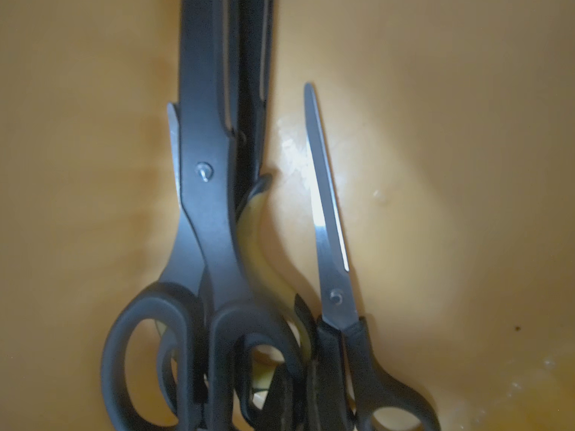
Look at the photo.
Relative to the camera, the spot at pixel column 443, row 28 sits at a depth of 3.1 in.
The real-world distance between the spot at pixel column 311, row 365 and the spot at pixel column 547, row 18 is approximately 5.0 in.
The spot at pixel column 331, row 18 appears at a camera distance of 3.3 in.
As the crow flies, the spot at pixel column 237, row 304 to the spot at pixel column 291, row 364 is 1.1 in.
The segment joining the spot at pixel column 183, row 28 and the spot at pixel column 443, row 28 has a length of 3.2 in.
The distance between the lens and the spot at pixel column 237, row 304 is 3.6 in.
